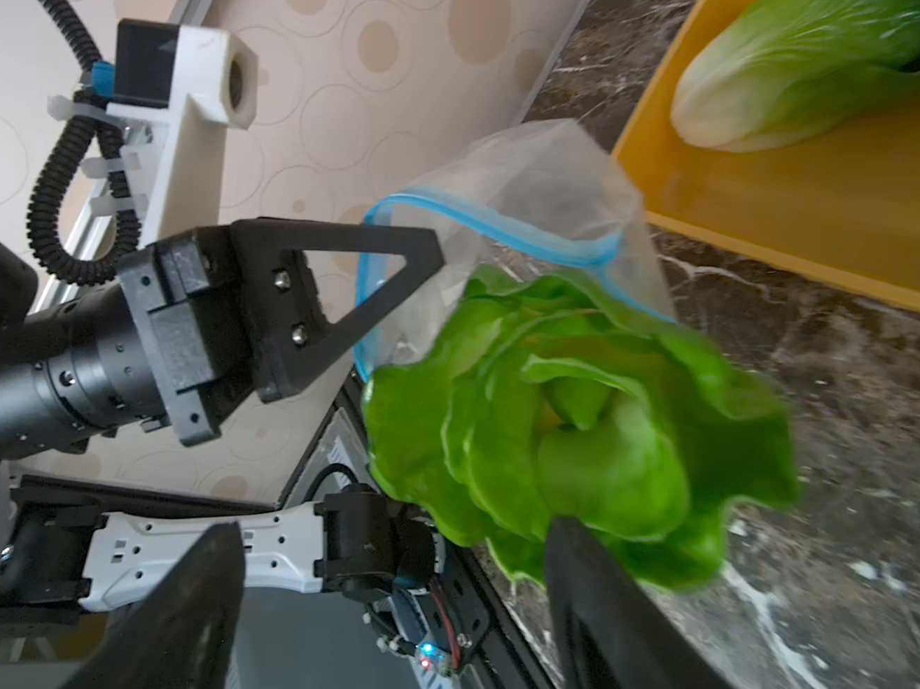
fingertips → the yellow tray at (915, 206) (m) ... 0.420
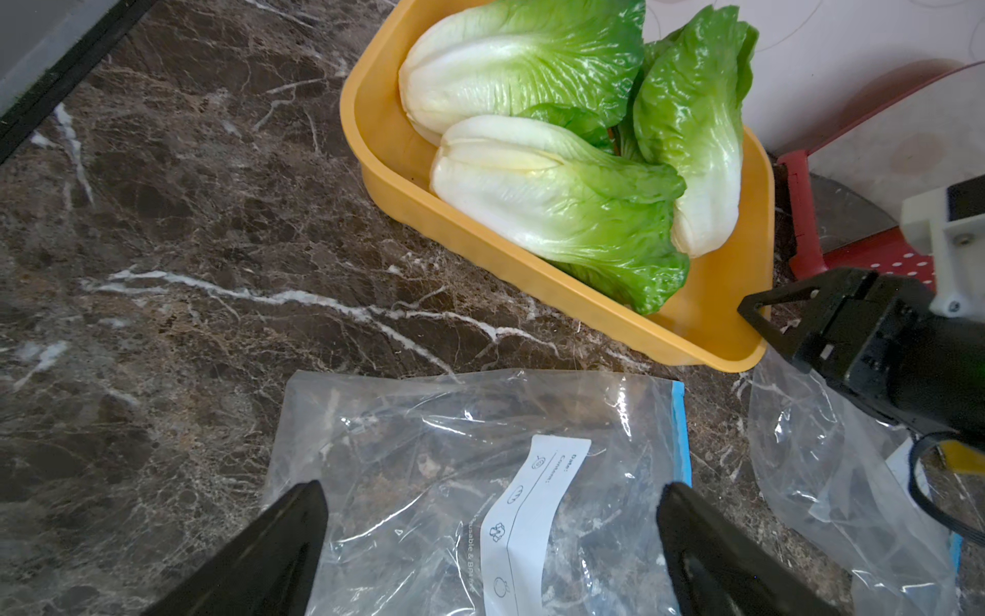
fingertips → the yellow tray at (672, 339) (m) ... 0.195
